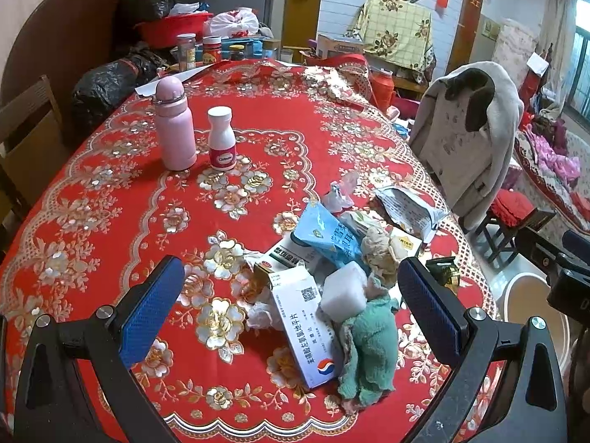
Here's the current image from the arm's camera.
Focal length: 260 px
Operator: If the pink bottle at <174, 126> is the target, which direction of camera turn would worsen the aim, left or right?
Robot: right
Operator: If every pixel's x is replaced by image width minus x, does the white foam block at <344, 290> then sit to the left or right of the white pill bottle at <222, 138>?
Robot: left
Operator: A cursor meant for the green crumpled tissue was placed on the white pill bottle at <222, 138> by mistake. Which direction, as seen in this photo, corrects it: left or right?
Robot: right
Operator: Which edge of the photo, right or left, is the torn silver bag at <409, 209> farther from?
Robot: left
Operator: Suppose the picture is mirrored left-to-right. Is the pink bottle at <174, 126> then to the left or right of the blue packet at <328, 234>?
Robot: right
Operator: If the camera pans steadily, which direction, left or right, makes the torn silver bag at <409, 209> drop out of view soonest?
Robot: left
